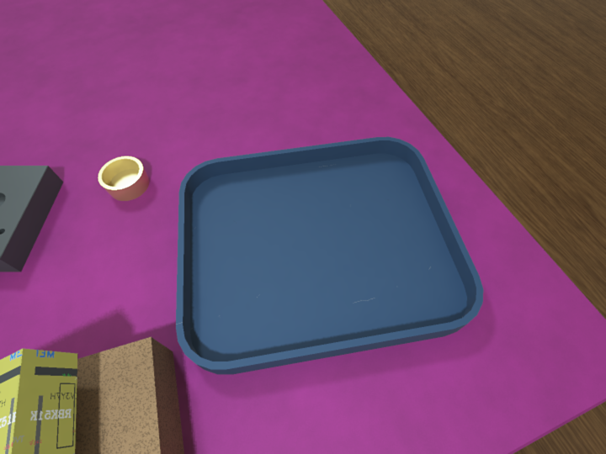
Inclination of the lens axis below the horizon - 58°
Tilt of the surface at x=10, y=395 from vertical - 68°
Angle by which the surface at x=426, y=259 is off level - 0°
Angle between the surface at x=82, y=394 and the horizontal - 0°
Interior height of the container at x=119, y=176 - 1.6 cm
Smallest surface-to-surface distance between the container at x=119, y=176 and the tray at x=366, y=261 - 4.7 cm
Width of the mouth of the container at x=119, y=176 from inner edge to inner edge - 4.0 cm
